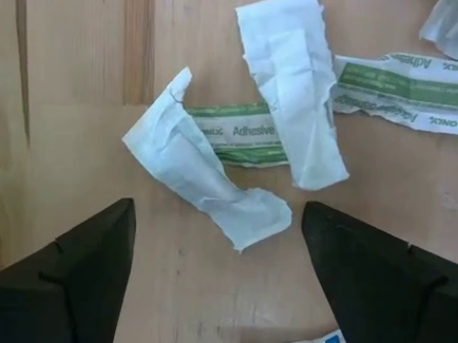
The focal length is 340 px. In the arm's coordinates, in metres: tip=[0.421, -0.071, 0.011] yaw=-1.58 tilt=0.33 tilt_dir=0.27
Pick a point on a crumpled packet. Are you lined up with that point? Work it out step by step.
Crumpled packet: at (222, 153)
Spot straight below the gripper: (224, 215)
Gap right in the image ≈ -0.001 m
Gap up in the image ≈ 0.020 m
Image right, in the arm's axes = (cos(yaw), sin(yaw)) = (cos(-1.58), sin(-1.58)) = (-0.009, -1.000)
Image up, in the arm's axes = (-sin(yaw), cos(yaw)) = (1.000, -0.009)
Move = gap right · image right + gap up · image up = -0.001 · (-0.009, -1.000) + 0.020 · (1.000, -0.009) = (0.020, 0.001) m
Goal = tip + move = (0.421, -0.071) + (0.020, 0.001) = (0.441, -0.070) m
Distance to move = √(0.020² + 0.001²) = 0.02002 m
Lined up (within 0.02 m)? 0.02002 ≥ 0.02, so no
